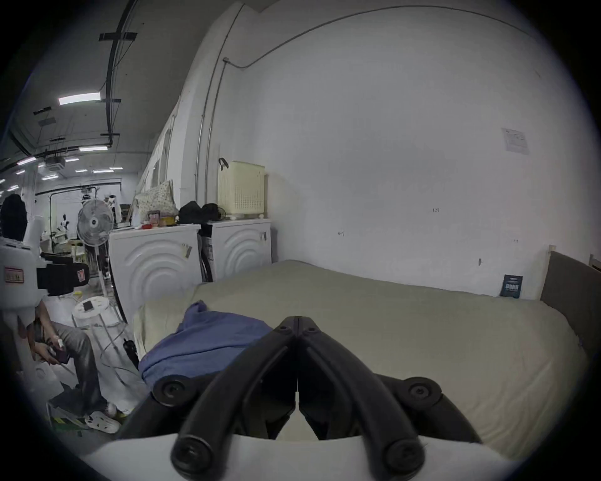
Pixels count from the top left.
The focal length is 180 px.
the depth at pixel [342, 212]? 122.7 cm
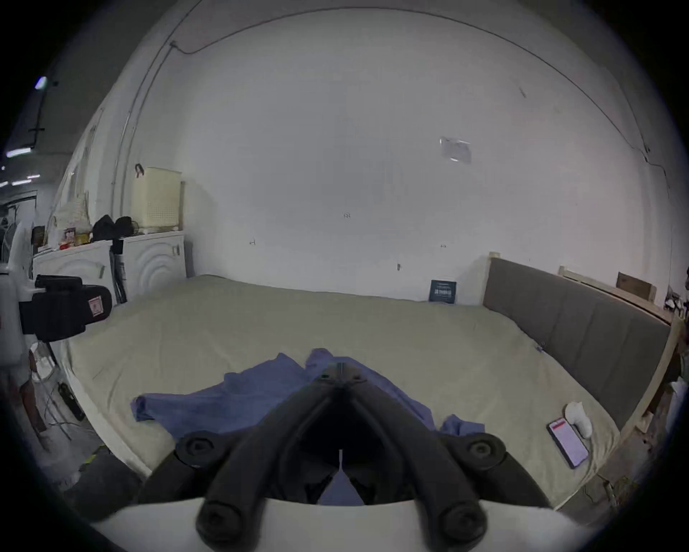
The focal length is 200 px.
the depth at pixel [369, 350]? 61.9 cm
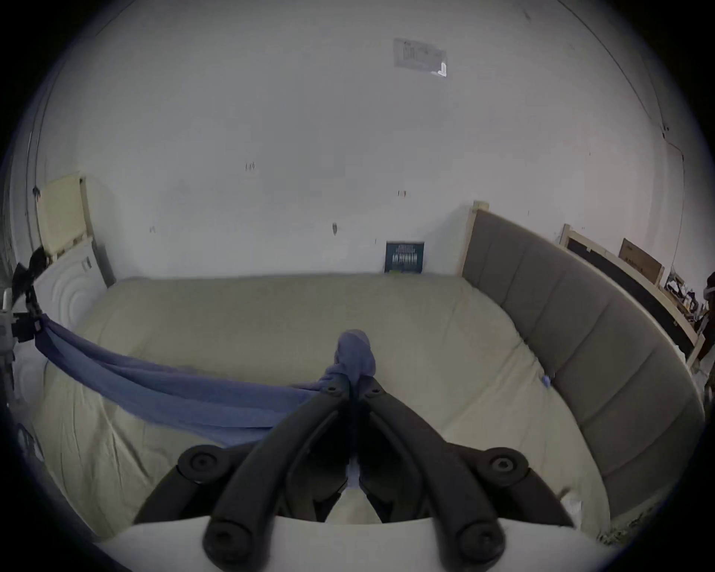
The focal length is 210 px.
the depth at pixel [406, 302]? 69.2 cm
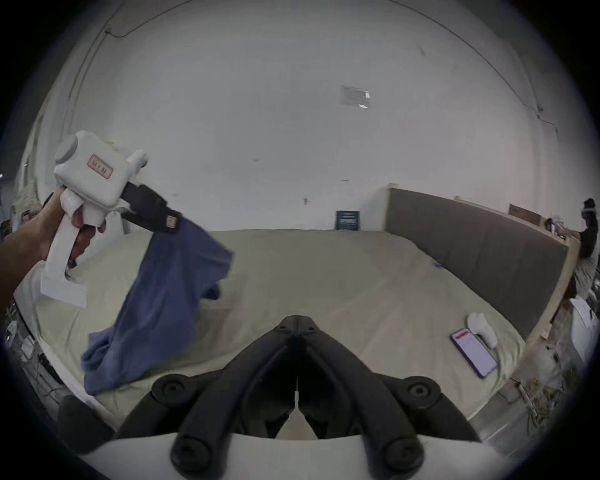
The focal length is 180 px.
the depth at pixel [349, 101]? 95.0 cm
